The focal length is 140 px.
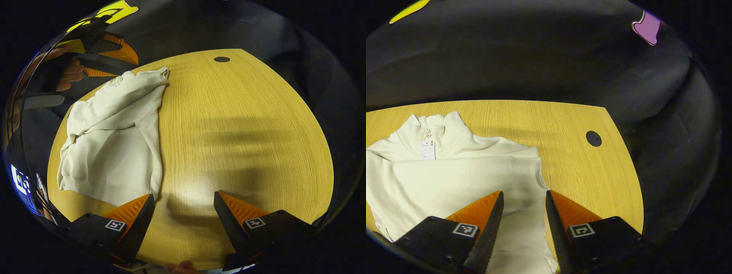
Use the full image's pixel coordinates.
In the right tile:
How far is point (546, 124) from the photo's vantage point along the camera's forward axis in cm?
37.8

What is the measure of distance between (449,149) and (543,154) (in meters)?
0.224

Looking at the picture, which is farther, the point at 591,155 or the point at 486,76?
the point at 591,155

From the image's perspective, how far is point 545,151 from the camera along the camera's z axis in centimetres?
33.1

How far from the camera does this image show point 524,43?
0.680ft

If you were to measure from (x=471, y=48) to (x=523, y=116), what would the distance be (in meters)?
0.247

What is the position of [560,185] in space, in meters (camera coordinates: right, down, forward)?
(0.029, 0.128, 0.294)

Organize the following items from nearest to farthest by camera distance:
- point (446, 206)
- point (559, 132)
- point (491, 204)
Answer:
point (491, 204) → point (446, 206) → point (559, 132)

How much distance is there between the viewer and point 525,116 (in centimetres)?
36.0

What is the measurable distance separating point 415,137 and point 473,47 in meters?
0.296

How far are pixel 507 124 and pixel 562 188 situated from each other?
22.2 centimetres

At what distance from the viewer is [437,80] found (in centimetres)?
25.5

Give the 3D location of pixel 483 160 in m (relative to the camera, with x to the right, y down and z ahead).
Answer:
(-0.134, 0.056, 0.248)

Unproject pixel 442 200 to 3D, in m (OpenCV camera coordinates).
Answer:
(-0.200, 0.142, 0.169)

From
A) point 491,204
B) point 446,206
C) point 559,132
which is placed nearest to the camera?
point 491,204

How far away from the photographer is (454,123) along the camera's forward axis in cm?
26.3

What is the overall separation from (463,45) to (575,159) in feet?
1.395

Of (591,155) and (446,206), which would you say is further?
(591,155)

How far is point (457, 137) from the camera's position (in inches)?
9.89

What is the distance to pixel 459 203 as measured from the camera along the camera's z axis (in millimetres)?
181

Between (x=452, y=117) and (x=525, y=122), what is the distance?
197mm

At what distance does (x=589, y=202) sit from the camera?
0.983 ft

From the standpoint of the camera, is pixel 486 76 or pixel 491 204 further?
pixel 486 76
